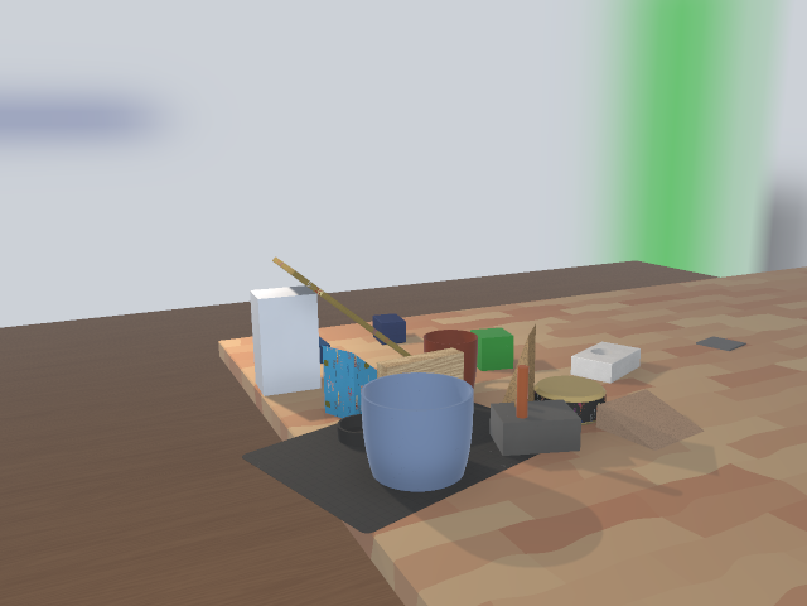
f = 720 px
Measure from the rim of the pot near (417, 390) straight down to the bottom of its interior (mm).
82 mm.

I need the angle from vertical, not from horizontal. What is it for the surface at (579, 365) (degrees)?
1 degree.

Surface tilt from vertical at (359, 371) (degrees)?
0 degrees.

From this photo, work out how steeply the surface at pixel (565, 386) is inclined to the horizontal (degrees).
0 degrees.

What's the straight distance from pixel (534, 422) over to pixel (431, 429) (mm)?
144 mm.

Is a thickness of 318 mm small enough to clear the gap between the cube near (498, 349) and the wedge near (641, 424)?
Nope.

